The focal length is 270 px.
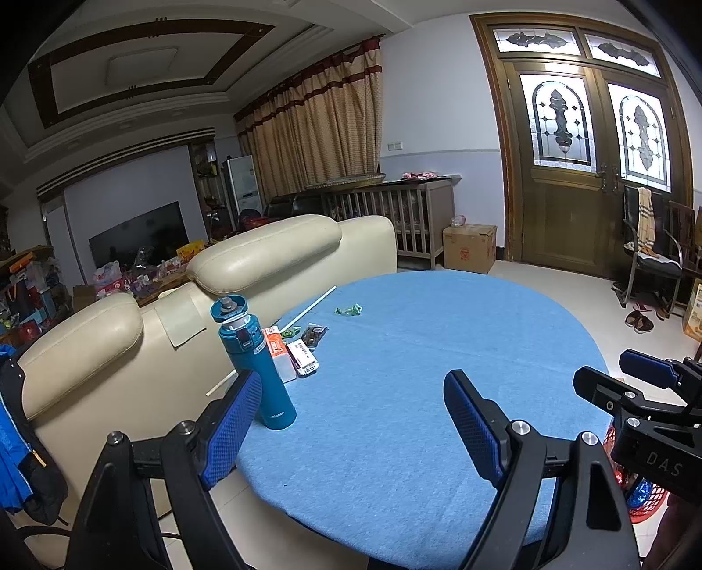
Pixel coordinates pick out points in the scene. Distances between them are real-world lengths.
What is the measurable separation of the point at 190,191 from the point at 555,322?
14.980ft

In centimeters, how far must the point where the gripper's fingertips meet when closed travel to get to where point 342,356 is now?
46.3

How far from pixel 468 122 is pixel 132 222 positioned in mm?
4343

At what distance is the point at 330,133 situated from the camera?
9.569ft

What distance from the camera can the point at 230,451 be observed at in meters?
0.081

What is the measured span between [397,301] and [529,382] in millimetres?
447

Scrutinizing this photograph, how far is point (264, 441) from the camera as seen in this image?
0.398 metres

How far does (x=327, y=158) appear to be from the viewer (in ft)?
10.247

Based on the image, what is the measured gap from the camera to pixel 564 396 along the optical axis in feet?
1.131

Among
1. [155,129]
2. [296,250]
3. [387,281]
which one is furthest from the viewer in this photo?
[155,129]

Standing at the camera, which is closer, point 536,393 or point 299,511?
point 299,511

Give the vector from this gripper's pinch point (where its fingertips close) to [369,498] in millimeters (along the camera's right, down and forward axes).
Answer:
(26, 228, 158)

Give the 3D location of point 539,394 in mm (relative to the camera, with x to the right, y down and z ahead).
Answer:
(338, 165, 371)

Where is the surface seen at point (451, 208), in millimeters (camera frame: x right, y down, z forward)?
(1028, -936, 2467)

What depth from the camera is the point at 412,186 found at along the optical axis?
2.063 meters

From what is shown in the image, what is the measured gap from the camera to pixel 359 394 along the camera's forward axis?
0.474 m

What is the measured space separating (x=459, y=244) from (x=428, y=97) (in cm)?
161.0

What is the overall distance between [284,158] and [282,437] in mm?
3983

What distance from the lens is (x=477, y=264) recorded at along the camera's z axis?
225.7 centimetres

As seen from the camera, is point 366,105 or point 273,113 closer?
point 366,105

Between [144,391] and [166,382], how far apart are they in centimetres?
6.8

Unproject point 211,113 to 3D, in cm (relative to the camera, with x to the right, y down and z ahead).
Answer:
(-230.0, -313.1, 321.3)

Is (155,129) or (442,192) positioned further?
(155,129)

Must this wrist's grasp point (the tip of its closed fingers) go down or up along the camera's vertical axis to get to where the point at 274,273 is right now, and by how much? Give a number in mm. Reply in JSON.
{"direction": "up", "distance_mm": 116}

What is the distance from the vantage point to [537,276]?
206.5cm

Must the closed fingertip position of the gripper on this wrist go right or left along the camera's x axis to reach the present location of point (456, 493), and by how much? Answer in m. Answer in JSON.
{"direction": "right", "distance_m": 0.140}

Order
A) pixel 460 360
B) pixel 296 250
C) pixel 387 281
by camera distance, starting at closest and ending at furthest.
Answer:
pixel 460 360 < pixel 296 250 < pixel 387 281
